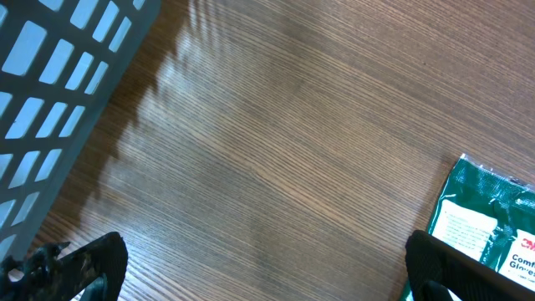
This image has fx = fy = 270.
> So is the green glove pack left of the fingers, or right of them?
Right.
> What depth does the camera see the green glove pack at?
0.248 metres.
